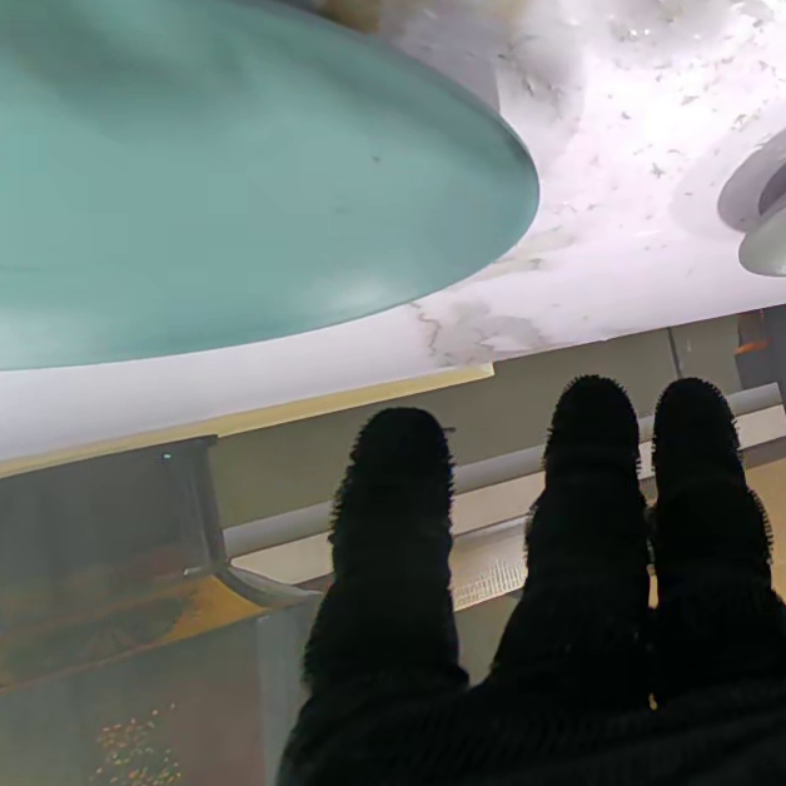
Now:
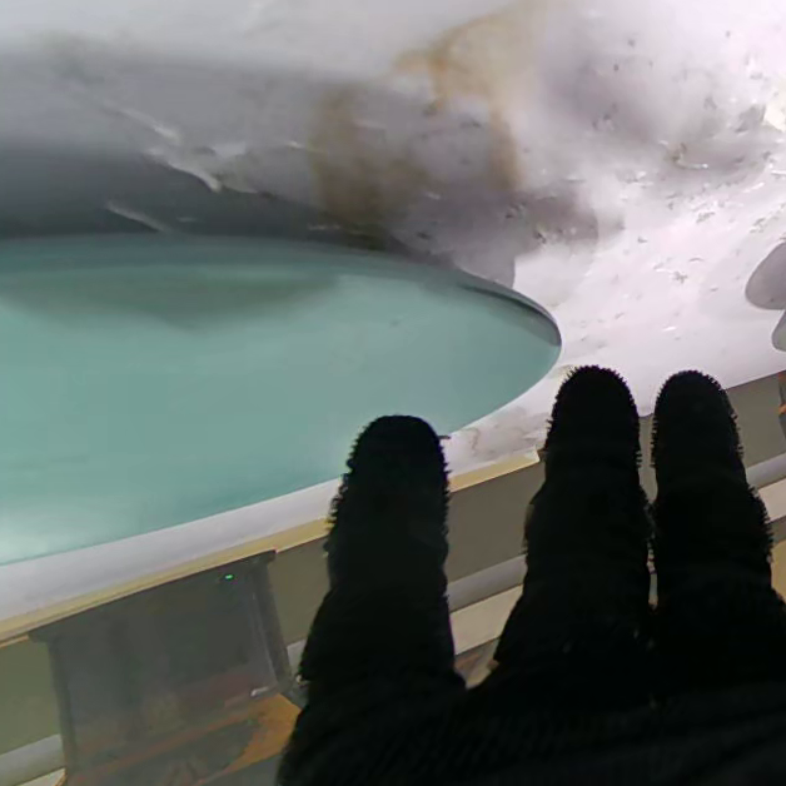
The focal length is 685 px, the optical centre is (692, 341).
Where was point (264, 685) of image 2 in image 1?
[198, 565]
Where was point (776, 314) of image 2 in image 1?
[744, 235]
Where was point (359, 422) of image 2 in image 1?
[328, 271]
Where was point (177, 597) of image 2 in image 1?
[112, 471]
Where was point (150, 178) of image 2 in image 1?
out of view
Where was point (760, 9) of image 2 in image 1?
out of view
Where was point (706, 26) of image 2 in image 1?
out of view
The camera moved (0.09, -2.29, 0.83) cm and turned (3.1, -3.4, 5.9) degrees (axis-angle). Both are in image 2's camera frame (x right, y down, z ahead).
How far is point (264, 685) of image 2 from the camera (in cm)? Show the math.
In image 1: (198, 565)
Lens distortion: small
Without the rotation = (198, 565) rotated by (-3.1, 3.4, -5.9) degrees = (274, 644)
Shift in y = 644 - 685 = -41 px
Pixels from centre = 644 - 341 = 303 px
Depth = (focal length * move down - pixels from centre * move ahead) / shift = (685 * (-2.29) - 303 * 0.83) / (-41) = (-1568.65 - 251.49) / (-41) = -1820.14 / (-41) = 44.4 cm
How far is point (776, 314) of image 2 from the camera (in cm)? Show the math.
In image 1: (744, 235)
Lens distortion: small
Without the rotation = (744, 235) rotated by (-3.1, 3.4, -5.9) degrees = (775, 265)
Shift in y = 265 - 314 = -49 px
Pixels from centre = 265 - 341 = -76 px
Depth = (focal length * move down - pixels from centre * move ahead) / shift = (685 * (-2.29) - (-76) * 0.83) / (-49) = (-1568.65 - (-63.08)) / (-49) = -1505.57 / (-49) = 30.7 cm
